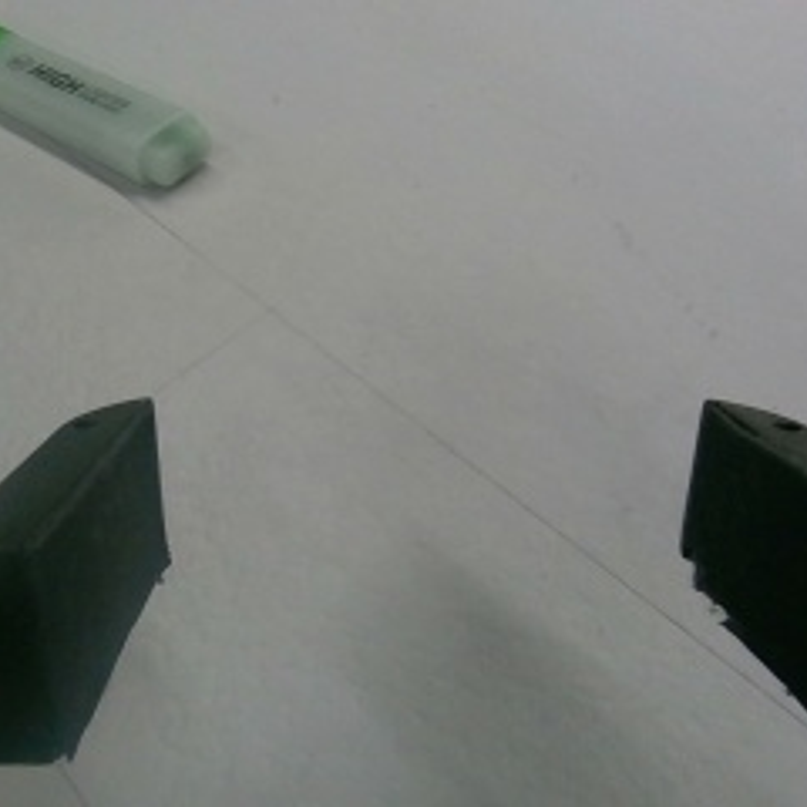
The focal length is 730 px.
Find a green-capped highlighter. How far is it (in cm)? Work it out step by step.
Location: (95, 112)
Edges: (26, 122), (59, 56)
Apparent span = √((59 - 26)² + (122 - 56)²) = 74 px
Actual span ≈ 2.2 cm
Distance = focal length · actual span / apparent span = 730 · 2.2 / 74 = 21.7 cm
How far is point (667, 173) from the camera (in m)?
0.21
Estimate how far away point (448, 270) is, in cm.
18.8
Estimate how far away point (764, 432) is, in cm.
8.7
